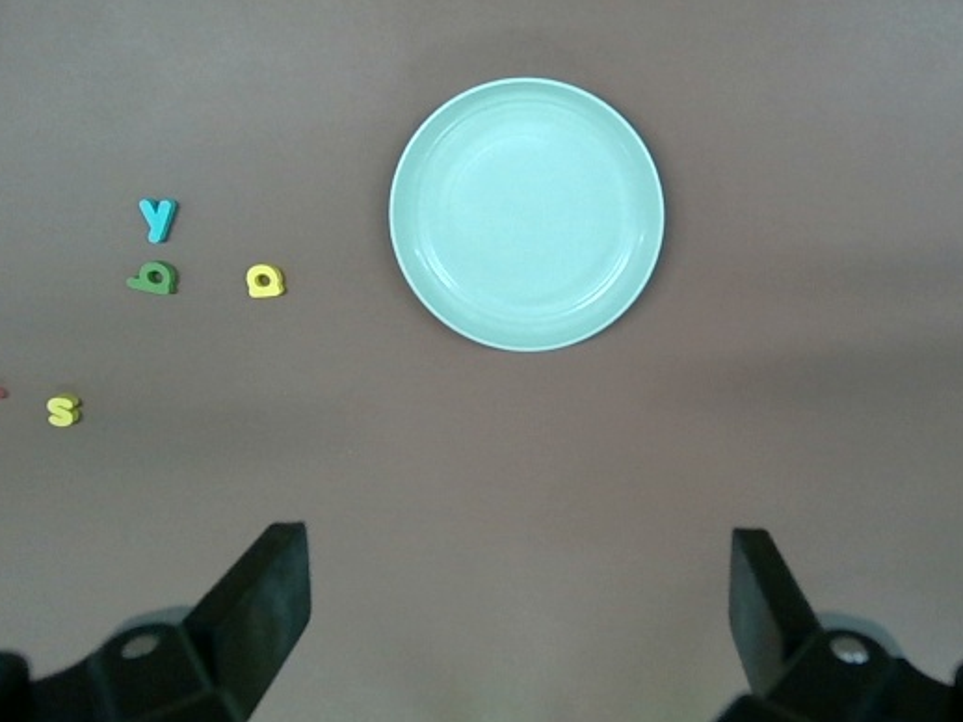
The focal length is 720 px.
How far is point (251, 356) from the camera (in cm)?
56.7
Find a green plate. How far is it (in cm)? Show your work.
Position in the image: (527, 214)
Endpoints: (389, 214), (664, 214)
Apparent size = 664 − 389 = 275 px
True size ≈ 19.9 cm
Depth = focal length × true size / apparent size = 720 × 19.9 / 275 = 52.1 cm
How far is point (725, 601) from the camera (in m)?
0.62
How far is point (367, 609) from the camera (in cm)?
61.6
